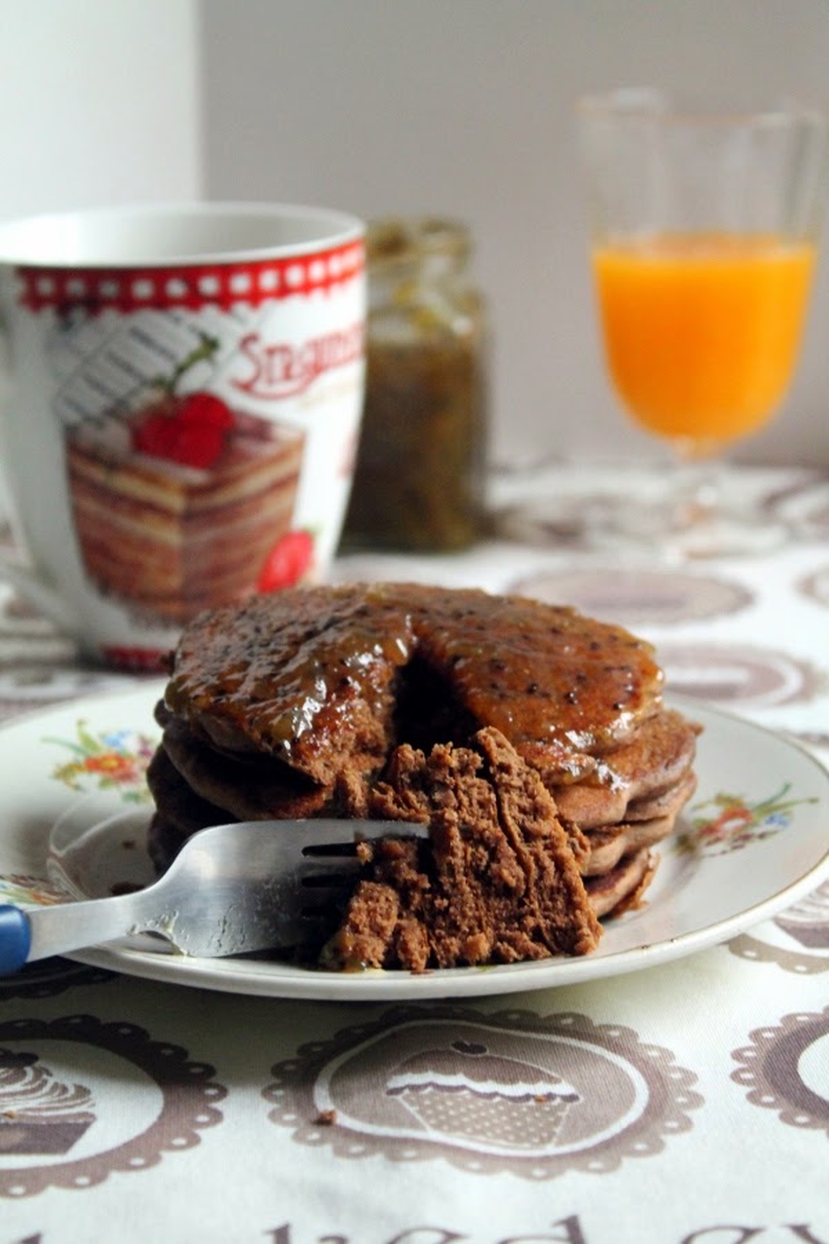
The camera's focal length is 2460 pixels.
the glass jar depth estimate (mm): 727
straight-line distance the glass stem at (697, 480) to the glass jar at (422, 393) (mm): 130
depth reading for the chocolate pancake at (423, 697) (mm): 501
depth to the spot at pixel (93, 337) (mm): 620
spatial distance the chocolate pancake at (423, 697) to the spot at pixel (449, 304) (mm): 258
